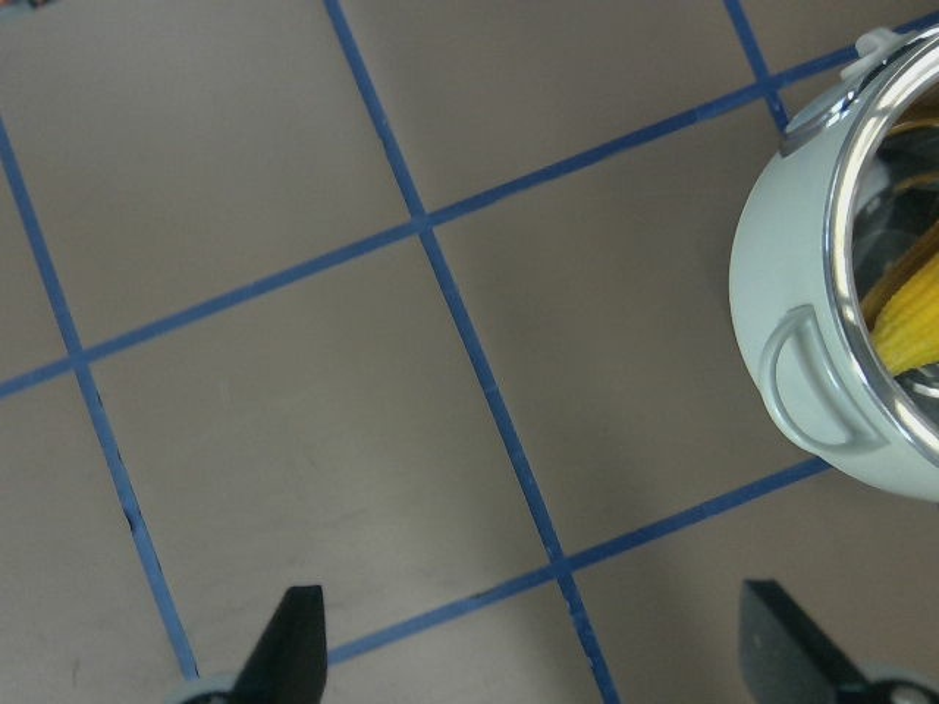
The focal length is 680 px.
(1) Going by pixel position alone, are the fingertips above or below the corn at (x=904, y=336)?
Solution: below
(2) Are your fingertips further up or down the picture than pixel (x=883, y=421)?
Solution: down
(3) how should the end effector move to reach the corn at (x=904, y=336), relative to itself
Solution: right by 8.3 in, then up by 1.8 in, then forward by 7.7 in
